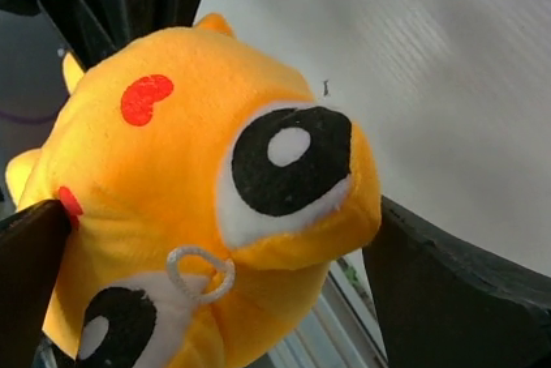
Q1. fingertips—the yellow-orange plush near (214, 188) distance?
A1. Around 2.9cm to the yellow-orange plush near (214, 188).

